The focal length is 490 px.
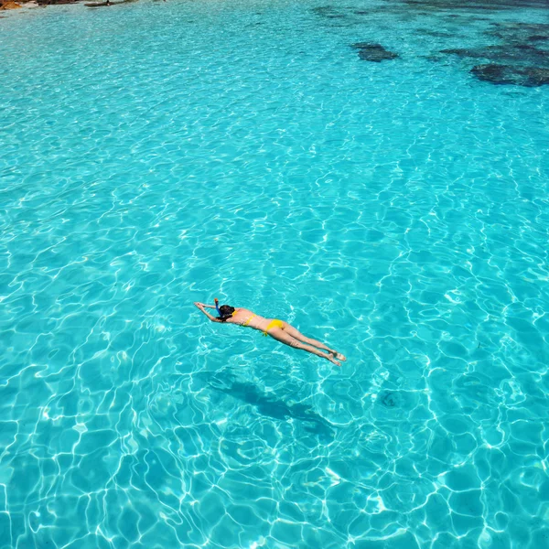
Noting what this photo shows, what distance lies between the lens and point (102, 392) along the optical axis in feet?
25.0

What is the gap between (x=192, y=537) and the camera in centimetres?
590

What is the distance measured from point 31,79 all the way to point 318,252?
17.1 meters

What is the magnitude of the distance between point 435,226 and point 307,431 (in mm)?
6159

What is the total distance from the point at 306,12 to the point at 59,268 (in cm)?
2894

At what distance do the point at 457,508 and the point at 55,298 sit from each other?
7.66m

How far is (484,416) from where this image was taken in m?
7.11

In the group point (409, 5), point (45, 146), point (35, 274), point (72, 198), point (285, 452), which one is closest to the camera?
point (285, 452)

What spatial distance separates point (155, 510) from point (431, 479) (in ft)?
11.7

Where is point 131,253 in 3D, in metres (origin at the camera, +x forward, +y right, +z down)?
(10.49, -3.07, -0.44)

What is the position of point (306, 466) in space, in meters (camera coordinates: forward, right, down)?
(6.56, 0.42, 2.57)

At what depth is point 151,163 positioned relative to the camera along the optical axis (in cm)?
1391

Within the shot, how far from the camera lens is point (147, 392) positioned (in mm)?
7605

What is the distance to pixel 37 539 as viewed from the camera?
587cm

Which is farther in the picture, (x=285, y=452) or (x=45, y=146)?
(x=45, y=146)

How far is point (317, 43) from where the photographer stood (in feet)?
81.0

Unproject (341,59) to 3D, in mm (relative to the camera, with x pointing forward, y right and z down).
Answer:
(22172, 3049, -9729)

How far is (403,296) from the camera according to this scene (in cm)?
930

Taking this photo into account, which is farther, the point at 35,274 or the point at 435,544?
the point at 35,274

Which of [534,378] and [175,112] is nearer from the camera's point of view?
[534,378]

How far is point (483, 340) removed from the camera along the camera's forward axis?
8.32 m

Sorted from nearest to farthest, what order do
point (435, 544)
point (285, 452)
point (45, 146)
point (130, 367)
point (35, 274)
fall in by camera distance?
point (435, 544) < point (285, 452) < point (130, 367) < point (35, 274) < point (45, 146)

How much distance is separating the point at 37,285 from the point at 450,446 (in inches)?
314
